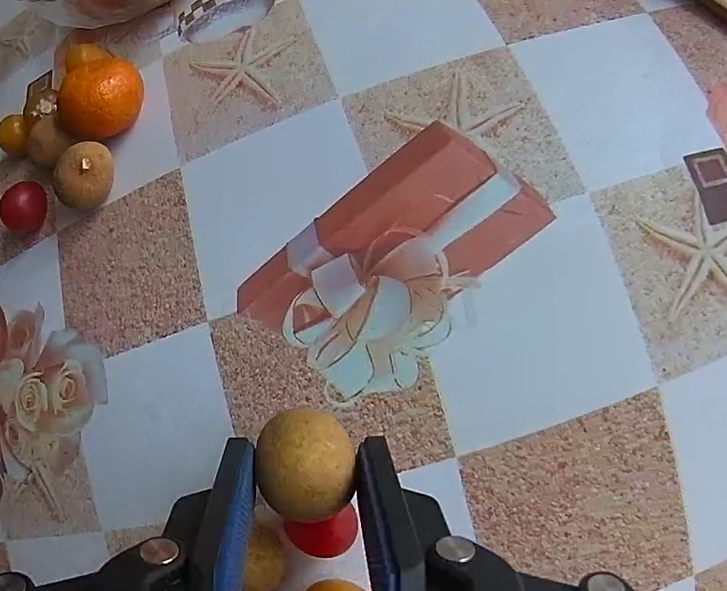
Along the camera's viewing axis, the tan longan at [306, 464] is 0.10 meters out.
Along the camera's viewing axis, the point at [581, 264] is 0.15 meters out.
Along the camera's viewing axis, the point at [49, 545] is 0.16 meters out.
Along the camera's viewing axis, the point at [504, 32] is 0.17 meters out.
